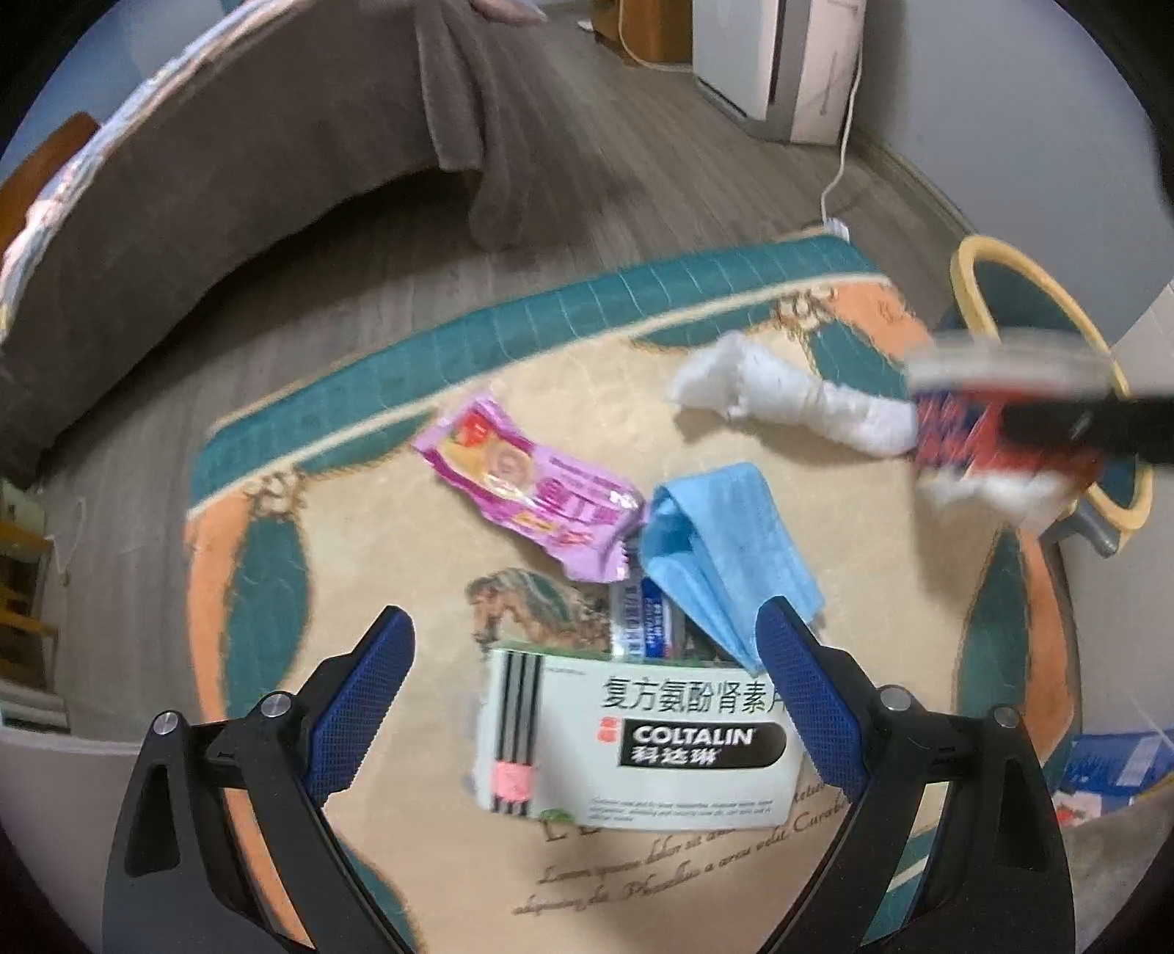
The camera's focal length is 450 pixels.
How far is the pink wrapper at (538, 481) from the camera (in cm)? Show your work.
Actual size ≈ 3.9 cm
Edge pixels: (506, 527), (559, 452)
Size in the image = √((559 - 506)² + (527 - 452)²) = 92 px
Distance from the camera = focal length × actual size / size in the image = 450 × 3.9 / 92 = 19.1 cm
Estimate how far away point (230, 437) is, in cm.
23.8
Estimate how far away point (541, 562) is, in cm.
20.1
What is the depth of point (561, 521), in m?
0.18
